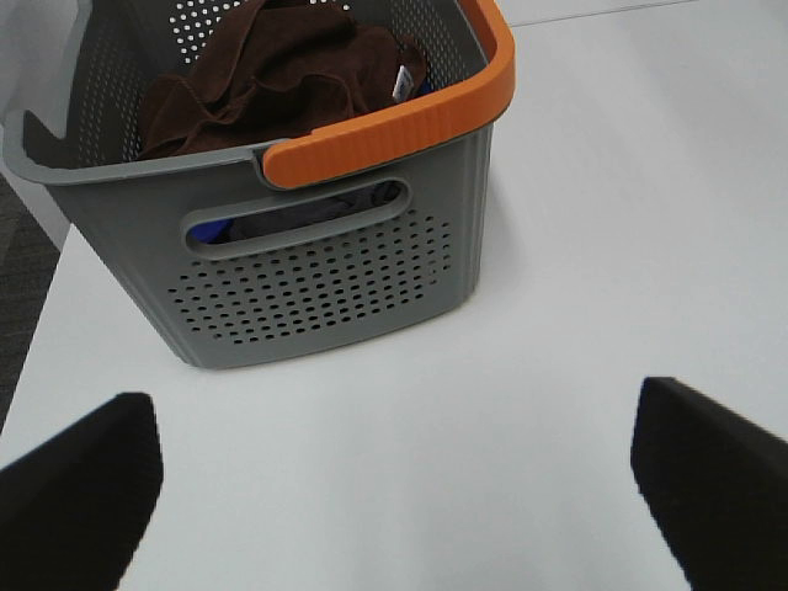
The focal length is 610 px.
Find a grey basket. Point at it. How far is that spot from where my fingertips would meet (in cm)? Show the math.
Where the fingertips would meet: pixel (391, 428), depth ≈ 12.1 cm
Grey basket: pixel (376, 271), depth ≈ 37.4 cm
Forward = object depth - fingertip depth = 37.4 - 12.1 = 25.3 cm
Right of the fingertips ≈ -0.9 cm
Down from the fingertips ≈ -3.0 cm
Straight-line distance = √(forward² + right² + down²) = √(25.3² + (-0.9)² + (-3.0)²) = 25.5 cm
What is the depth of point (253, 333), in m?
0.393
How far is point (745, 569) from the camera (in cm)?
7.6
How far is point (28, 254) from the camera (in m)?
1.562
